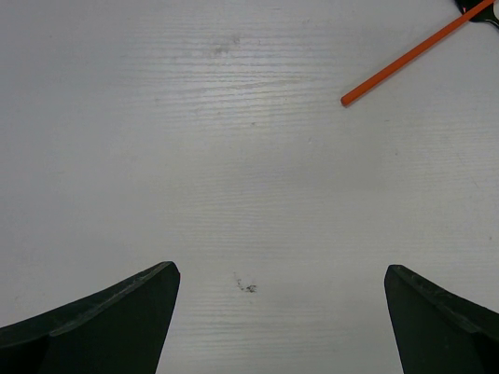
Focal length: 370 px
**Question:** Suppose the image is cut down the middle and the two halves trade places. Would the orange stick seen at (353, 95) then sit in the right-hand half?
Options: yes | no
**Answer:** no

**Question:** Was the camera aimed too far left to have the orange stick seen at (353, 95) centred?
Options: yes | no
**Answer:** yes

